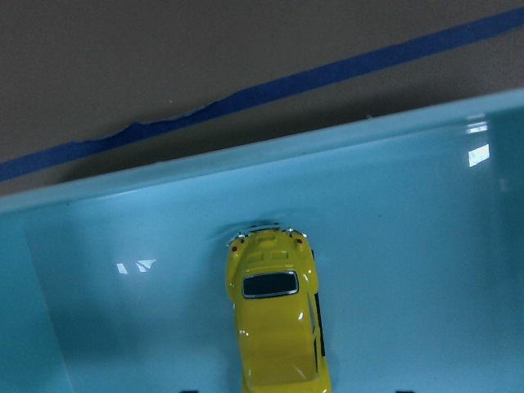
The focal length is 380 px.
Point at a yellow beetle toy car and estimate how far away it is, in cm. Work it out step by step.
Position in the image: (272, 282)
Endpoints: (234, 316), (319, 306)
Size in the image = √((319 − 234)² + (316 − 306)²) = 86 px
True size ≈ 4.2 cm
Distance = focal length × true size / size in the image = 380 × 4.2 / 86 = 18.6 cm
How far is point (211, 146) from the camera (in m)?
0.203
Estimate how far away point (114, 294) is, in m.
0.221
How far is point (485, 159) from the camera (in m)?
0.194
